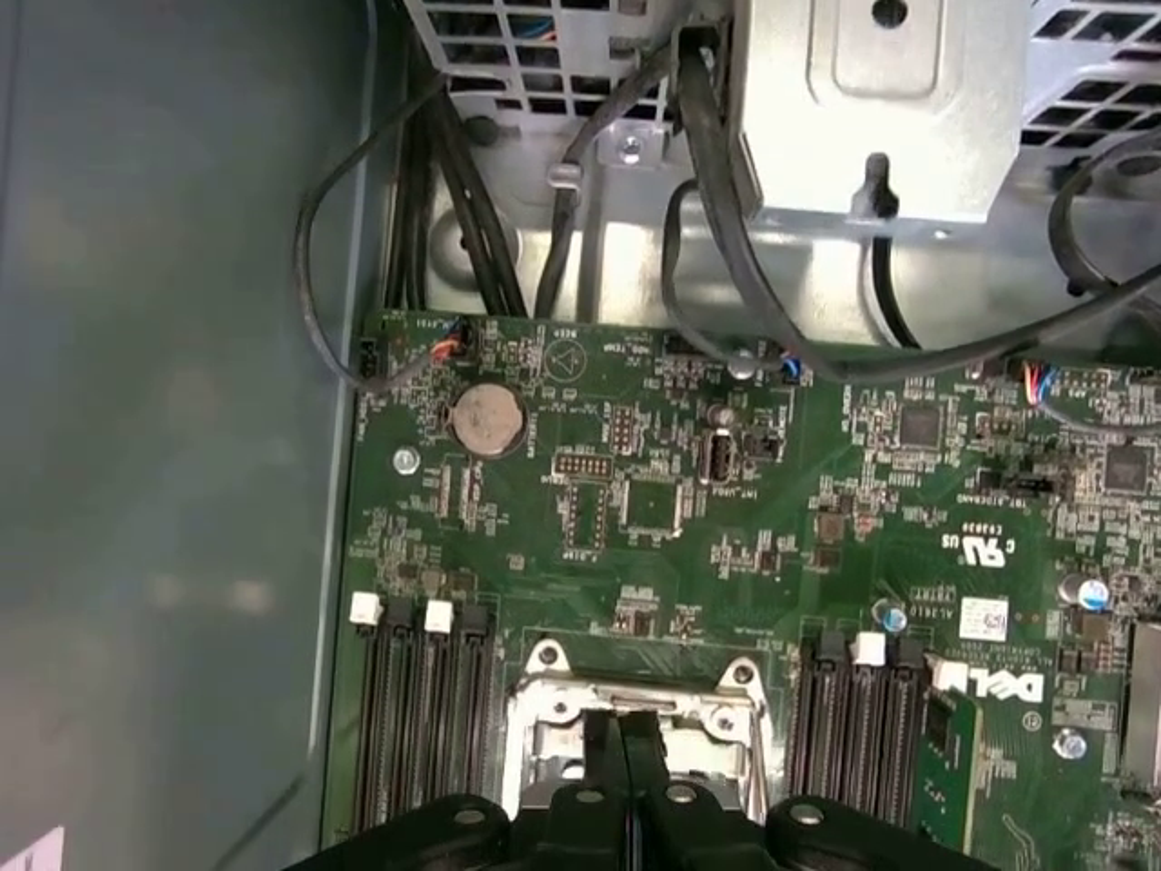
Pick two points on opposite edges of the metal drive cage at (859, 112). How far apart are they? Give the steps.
Physical span ≈ 4.9 cm
Edge pixels: (731, 112), (1020, 112)
Span in pixels = 1020 - 731 = 289 px
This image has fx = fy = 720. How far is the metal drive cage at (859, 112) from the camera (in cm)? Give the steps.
Depth = focal length × physical span / span in pixels = 720 × 4.9 / 289 = 12.2 cm
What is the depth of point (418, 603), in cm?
19.8
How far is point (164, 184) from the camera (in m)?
0.121
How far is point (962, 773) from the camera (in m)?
0.174
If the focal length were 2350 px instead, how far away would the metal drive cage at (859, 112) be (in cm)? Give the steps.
Depth = focal length × physical span / span in pixels = 2350 × 4.9 / 289 = 39.8 cm
